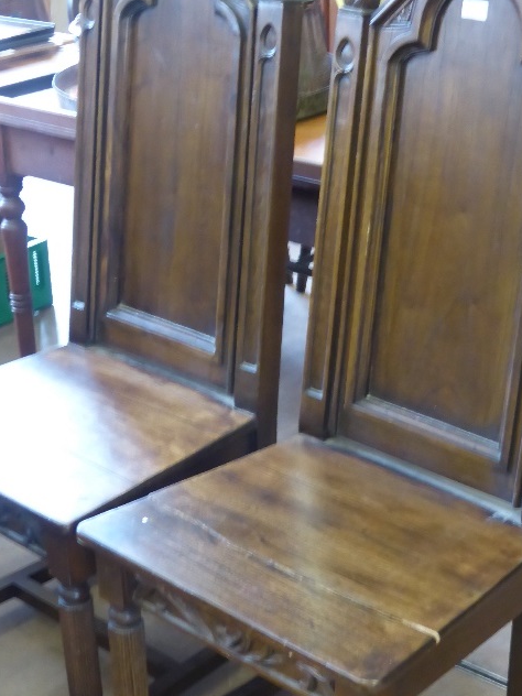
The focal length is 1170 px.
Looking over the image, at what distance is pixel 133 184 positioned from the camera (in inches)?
72.0

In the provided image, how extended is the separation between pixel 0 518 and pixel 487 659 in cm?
84

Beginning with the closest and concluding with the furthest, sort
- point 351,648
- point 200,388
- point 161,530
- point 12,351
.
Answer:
point 351,648 < point 161,530 < point 200,388 < point 12,351

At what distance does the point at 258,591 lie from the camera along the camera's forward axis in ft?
4.29

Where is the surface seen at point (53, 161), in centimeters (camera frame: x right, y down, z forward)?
(-40, -36, 225)

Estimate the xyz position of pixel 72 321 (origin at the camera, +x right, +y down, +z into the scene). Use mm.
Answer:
(-314, -45, 1951)

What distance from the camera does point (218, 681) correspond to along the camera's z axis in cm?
185

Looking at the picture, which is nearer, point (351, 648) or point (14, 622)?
point (351, 648)

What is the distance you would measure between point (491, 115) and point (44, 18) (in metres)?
4.35

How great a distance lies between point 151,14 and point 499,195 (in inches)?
25.3

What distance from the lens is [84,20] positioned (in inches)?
72.2

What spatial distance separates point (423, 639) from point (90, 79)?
104 cm

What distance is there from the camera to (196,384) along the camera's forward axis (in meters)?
1.80

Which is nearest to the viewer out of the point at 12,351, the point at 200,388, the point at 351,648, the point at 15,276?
the point at 351,648

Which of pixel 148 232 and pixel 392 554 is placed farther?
pixel 148 232

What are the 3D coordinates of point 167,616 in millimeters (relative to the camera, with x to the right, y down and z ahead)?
(-113, 327, 1413)

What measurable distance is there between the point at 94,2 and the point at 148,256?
39 cm

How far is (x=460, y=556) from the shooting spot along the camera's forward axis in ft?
4.50

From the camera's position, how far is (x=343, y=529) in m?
1.43

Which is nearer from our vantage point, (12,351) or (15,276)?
(15,276)

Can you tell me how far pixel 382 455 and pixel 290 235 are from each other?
1.97ft

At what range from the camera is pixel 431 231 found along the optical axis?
4.90 feet

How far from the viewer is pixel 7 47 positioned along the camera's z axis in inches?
104
